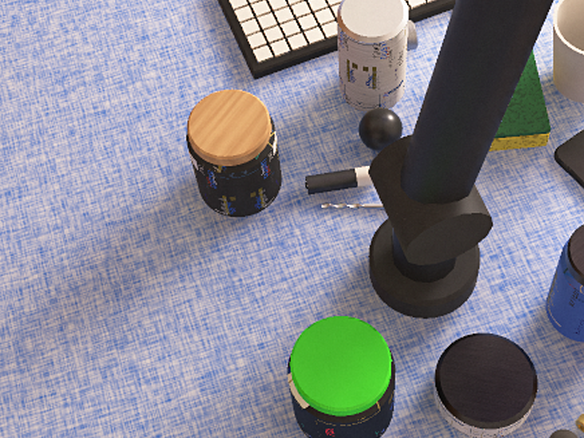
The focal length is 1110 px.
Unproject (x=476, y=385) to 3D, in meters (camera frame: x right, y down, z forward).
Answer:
(0.154, 0.139, 0.938)

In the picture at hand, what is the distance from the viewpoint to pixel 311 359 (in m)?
0.884

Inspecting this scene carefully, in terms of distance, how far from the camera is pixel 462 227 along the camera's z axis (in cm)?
88.0

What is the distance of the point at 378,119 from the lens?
3.481 feet

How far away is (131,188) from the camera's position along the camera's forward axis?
3.581 ft

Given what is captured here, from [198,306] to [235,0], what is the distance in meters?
0.347

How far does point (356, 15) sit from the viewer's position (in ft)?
3.354

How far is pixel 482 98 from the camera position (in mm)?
752

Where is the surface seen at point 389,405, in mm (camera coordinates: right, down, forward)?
(78, 151, 906)

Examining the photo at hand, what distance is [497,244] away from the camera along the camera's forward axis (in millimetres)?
1038

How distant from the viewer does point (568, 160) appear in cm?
106.6

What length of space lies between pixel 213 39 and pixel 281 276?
29.0 cm

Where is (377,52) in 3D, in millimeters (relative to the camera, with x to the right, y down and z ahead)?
(78, -153, 1024)

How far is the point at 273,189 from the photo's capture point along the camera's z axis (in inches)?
41.47
